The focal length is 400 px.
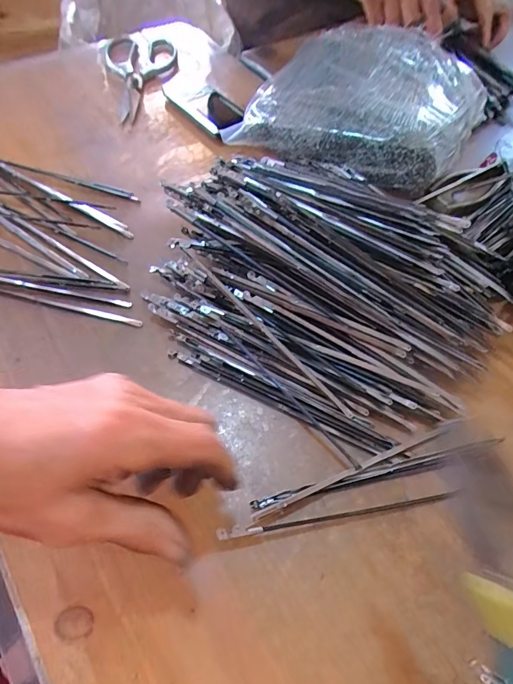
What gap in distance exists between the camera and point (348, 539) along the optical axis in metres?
0.256

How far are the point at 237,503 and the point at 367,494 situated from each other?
88 mm

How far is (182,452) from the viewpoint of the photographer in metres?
0.178

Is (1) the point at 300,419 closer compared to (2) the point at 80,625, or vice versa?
(2) the point at 80,625

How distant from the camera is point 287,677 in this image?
8.58 inches

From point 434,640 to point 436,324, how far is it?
0.199 meters

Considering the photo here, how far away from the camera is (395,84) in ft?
1.441

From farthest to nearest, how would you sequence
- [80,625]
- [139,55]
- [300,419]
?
[139,55] → [300,419] → [80,625]

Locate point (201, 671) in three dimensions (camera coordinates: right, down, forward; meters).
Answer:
(-0.030, 0.181, 0.219)

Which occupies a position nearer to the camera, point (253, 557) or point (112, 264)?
point (253, 557)

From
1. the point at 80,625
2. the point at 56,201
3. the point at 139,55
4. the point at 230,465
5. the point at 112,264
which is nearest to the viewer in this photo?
the point at 230,465

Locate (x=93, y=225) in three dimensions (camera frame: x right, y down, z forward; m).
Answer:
(-0.155, -0.111, 0.380)

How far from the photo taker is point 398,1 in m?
0.528

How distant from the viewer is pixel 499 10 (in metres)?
0.577

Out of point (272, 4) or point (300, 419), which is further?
point (272, 4)

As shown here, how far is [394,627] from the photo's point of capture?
0.232 m

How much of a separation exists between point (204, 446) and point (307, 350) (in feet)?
0.476

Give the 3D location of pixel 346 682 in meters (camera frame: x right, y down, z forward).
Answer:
(0.049, 0.186, 0.218)

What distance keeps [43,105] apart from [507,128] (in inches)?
24.01

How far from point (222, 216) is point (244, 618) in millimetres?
273

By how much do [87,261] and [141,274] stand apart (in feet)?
0.176

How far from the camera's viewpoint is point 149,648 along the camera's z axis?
0.224 m

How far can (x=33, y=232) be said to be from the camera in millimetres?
381
